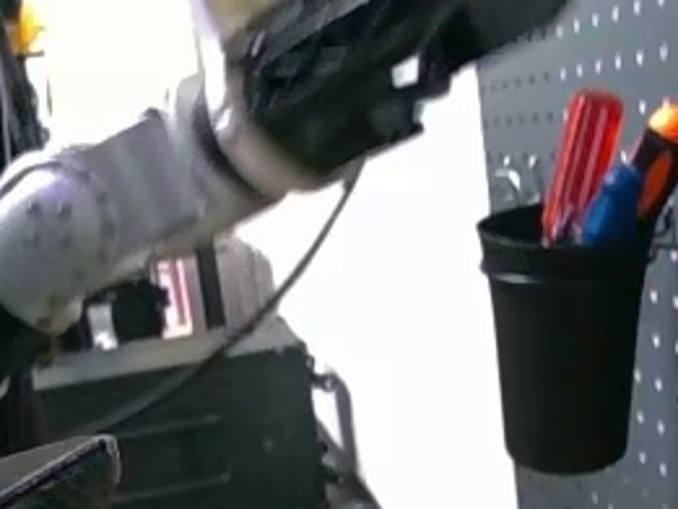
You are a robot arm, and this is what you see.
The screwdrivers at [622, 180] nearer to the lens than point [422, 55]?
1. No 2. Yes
1
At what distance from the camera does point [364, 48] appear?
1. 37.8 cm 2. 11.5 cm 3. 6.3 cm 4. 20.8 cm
1
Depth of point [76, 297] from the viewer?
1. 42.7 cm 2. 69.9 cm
1
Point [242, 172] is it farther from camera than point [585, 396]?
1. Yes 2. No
2
